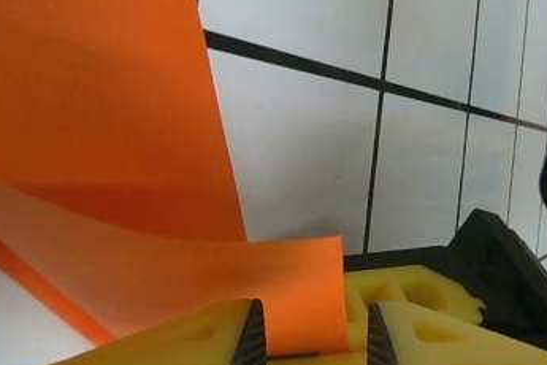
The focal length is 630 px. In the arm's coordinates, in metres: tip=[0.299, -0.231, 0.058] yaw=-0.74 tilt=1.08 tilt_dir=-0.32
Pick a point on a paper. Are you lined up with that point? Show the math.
Paper: at (10, 80)
Going straight down, the gripper lands at: (115, 275)
Offset right in the picture ~ -0.015 m
Offset up in the picture ~ 0.036 m
Picture right, in the arm's axes = (cos(yaw), sin(yaw)) = (cos(-0.74), sin(-0.74)) = (0.738, -0.674)
Picture up, in the arm's axes = (-sin(yaw), cos(yaw)) = (0.674, 0.738)
Move = offset right * picture right + offset up * picture up = -0.015 * (0.738, -0.674) + 0.036 * (0.674, 0.738) = (0.013, 0.037) m
New position = tip + move = (0.299, -0.231) + (0.013, 0.037) = (0.312, -0.194) m
Length of the move = sqrt(0.013**2 + 0.037**2) = 0.039 m
Lined up (within 0.02 m)? 0.039 >= 0.02, so no
